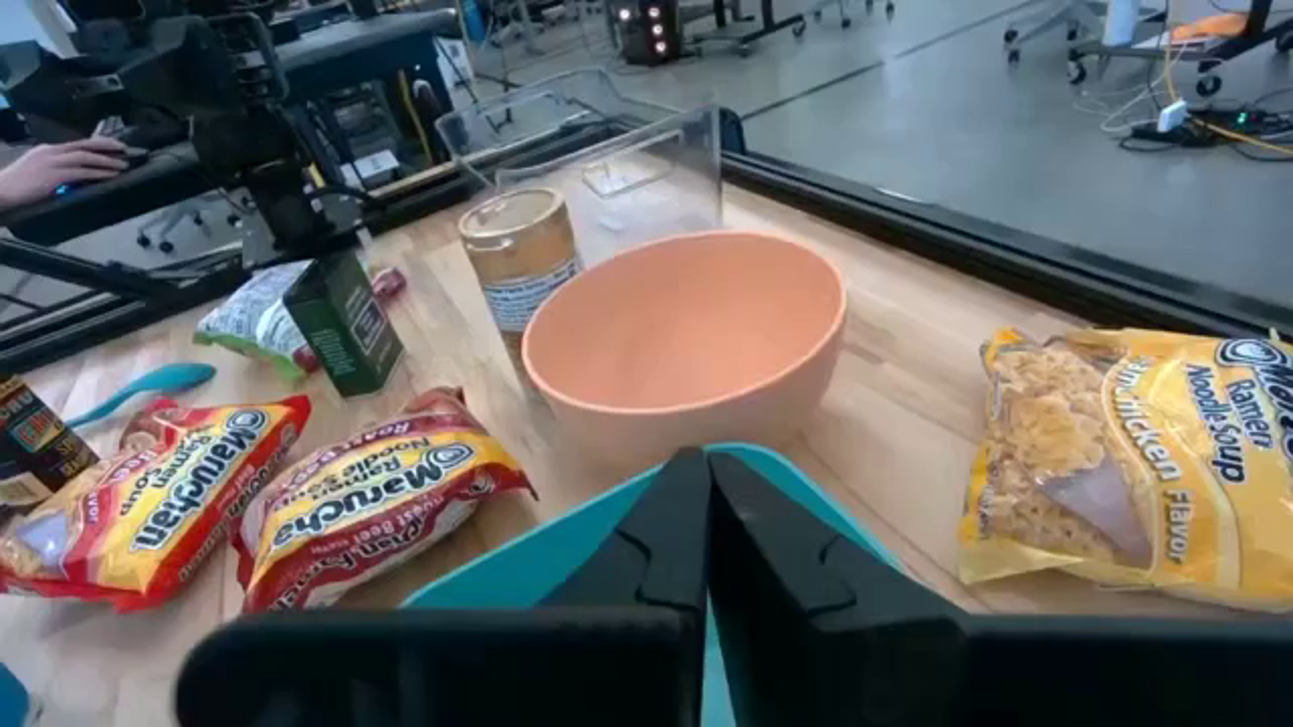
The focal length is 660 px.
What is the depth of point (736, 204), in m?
0.563
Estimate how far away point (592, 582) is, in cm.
6.2
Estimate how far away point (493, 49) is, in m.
5.717
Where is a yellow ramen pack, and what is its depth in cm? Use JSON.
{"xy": [1134, 483], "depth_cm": 21.9}
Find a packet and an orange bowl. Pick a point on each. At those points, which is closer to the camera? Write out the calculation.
Packet: at (388, 487), depth ≈ 27.6 cm
Orange bowl: at (679, 350), depth ≈ 36.9 cm
Compare the depths: 27.6 < 36.9
Closer to the camera: packet
